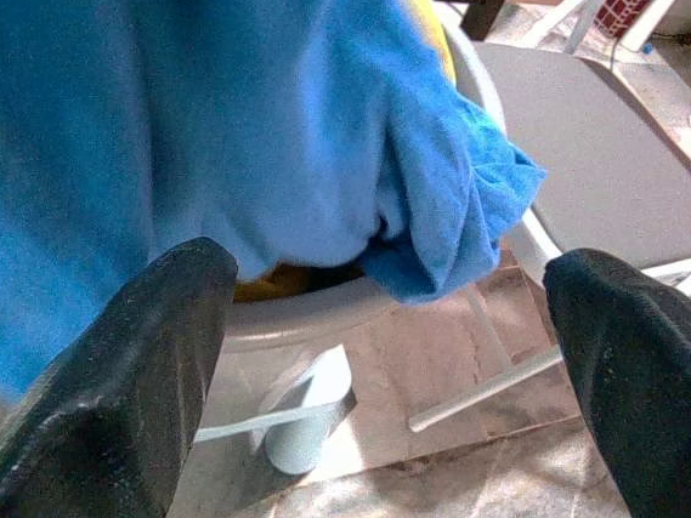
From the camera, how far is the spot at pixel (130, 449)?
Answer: Approx. 2.5 in
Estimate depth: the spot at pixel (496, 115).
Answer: Approx. 11.2 in
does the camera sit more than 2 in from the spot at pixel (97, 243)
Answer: Yes
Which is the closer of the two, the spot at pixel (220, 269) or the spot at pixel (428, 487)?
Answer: The spot at pixel (220, 269)
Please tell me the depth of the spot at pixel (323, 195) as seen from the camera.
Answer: Approx. 5.7 in
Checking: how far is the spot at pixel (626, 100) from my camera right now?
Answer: Approx. 28.9 in
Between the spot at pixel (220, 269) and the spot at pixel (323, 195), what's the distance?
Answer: Approx. 2.2 in
